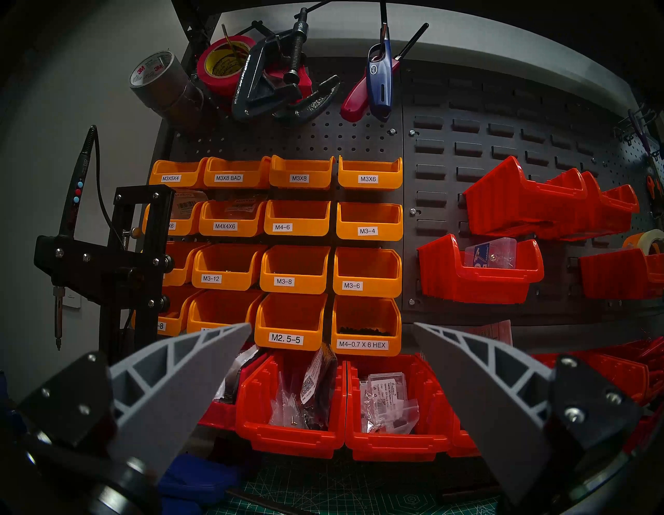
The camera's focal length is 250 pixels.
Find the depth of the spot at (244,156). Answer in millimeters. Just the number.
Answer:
457
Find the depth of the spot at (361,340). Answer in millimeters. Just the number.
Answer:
325
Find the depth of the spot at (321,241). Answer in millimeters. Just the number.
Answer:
406
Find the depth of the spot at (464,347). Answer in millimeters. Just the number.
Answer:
77
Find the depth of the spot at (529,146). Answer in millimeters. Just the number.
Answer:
426
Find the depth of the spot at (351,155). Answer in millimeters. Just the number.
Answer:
442
